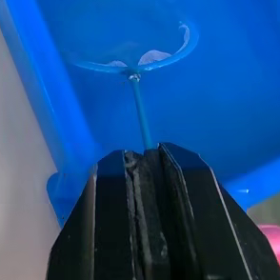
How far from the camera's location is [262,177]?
0.138 metres

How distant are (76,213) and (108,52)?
139mm

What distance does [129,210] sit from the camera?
6.6 centimetres

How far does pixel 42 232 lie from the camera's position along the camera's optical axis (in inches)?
6.71

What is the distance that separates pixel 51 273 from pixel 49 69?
7.9 centimetres

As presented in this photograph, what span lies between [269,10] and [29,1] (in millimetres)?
159

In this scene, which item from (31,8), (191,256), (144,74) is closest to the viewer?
(191,256)

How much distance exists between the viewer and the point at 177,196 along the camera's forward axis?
6.9 centimetres

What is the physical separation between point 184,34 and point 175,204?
15.7 centimetres

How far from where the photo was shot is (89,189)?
7.1 centimetres

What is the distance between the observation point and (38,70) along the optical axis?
0.122 meters

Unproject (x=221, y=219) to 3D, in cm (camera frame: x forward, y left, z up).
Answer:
(6.5, -1.4, -1.4)

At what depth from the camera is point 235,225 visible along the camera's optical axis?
0.214 ft

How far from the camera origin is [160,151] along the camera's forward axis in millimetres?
88

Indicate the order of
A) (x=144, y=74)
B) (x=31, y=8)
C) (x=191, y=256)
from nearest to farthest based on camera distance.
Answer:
(x=191, y=256) < (x=31, y=8) < (x=144, y=74)

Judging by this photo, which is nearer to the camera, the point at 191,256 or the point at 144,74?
the point at 191,256

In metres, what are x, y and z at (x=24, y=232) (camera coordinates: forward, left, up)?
(0.169, 0.053, -0.042)

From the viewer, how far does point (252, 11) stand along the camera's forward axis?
0.756 feet

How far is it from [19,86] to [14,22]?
6.5 cm

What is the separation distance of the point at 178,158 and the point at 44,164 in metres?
0.117

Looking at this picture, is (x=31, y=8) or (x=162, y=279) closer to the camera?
(x=162, y=279)

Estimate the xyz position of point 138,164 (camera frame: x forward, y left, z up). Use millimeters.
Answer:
(80, 0, -5)
